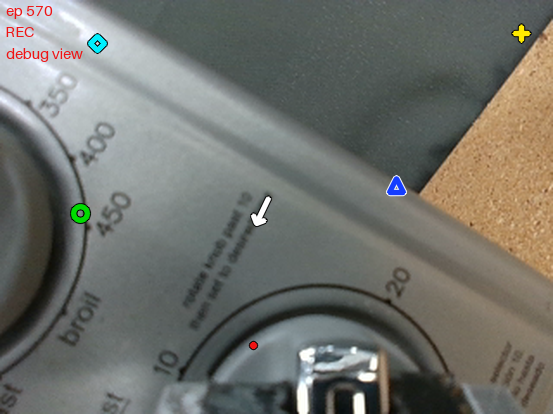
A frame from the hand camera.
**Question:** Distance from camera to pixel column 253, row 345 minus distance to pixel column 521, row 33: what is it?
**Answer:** -0.257m

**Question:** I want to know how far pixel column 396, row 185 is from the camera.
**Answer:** 0.082m

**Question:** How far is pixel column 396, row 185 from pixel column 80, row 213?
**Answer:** 0.046m

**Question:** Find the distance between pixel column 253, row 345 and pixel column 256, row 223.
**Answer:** 0.017m

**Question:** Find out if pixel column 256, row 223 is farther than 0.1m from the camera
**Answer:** no

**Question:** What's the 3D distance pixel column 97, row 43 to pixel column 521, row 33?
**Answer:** 0.321m

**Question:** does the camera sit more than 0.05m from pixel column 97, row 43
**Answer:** yes

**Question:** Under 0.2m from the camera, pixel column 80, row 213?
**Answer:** yes

